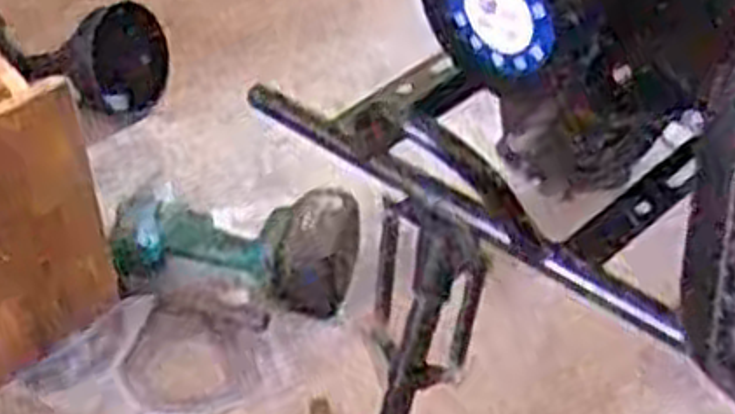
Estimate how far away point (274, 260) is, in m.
1.228
